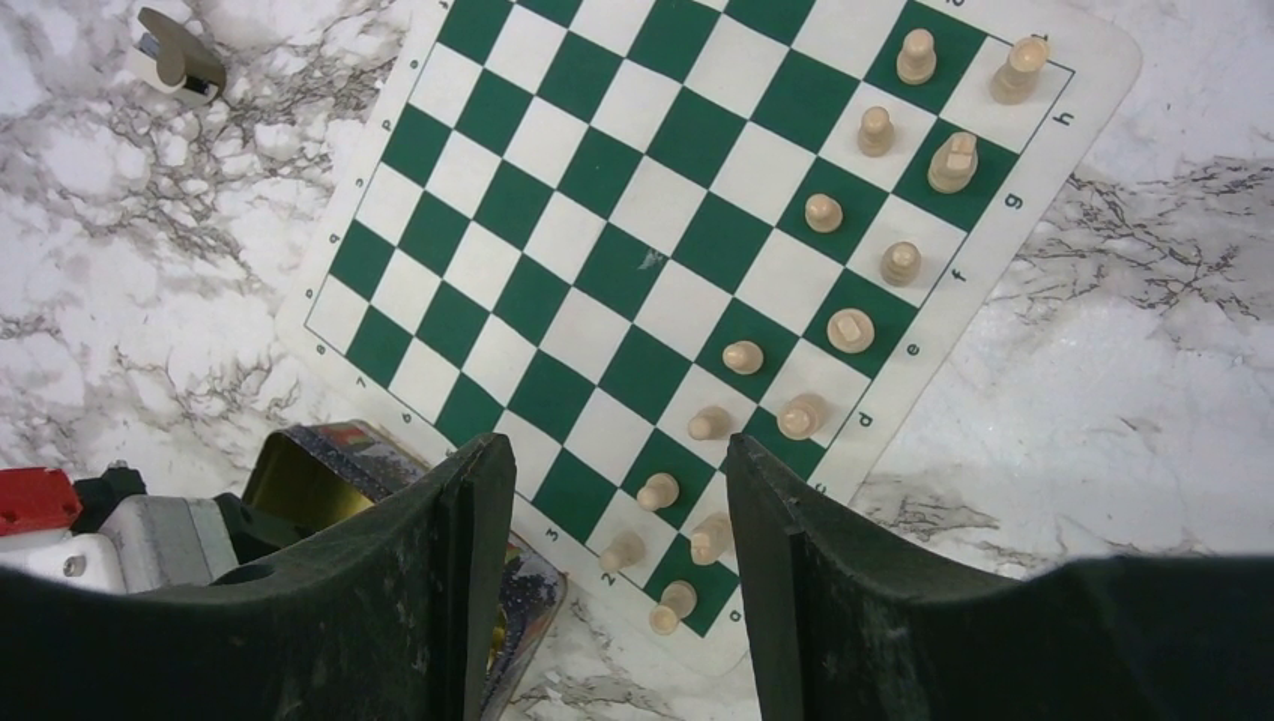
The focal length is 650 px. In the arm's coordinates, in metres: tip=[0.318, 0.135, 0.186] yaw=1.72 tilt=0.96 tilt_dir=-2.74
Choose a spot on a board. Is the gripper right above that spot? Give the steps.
Board: at (568, 241)
Spot straight below the gripper: (752, 417)
Error right in the picture ≈ -0.091 m
Error up in the picture ≈ 0.092 m
Picture right, in the arm's axes = (cos(yaw), sin(yaw)) = (cos(1.72), sin(1.72)) = (-0.149, 0.989)
Picture up, in the arm's axes = (-sin(yaw), cos(yaw)) = (-0.989, -0.149)
Move = error right · picture right + error up · picture up = -0.091 · (-0.149, 0.989) + 0.092 · (-0.989, -0.149) = (-0.077, -0.104) m
Goal = tip + move = (0.318, 0.135) + (-0.077, -0.104) = (0.241, 0.031) m
Distance to move = √((-0.077)² + (-0.104)²) = 0.129 m
Lined up (within 0.02 m)? 0.129 ≥ 0.02, so no
